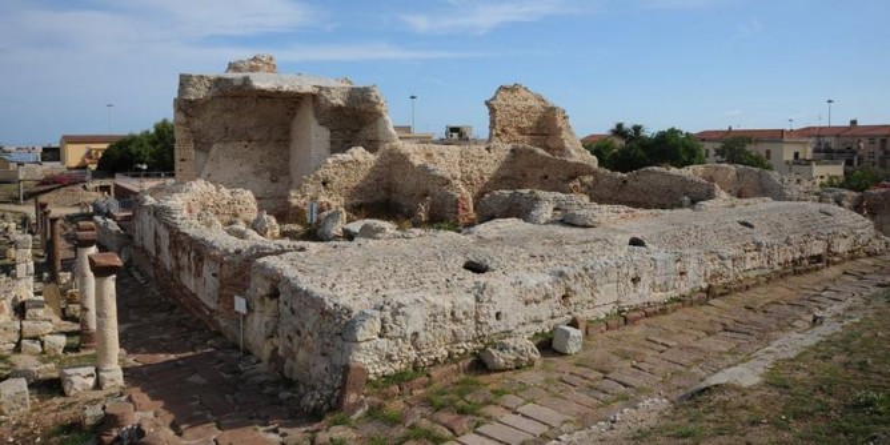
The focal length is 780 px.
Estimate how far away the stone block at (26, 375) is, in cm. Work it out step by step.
Edges: (11, 375), (38, 376)
Physical size ≈ 31.4 cm
Size in pixels = √((38 - 11)² + (376 - 375)²) = 27 px
Depth = focal length × physical size / size in pixels = 780 × 31.4 / 27 = 907.1 cm
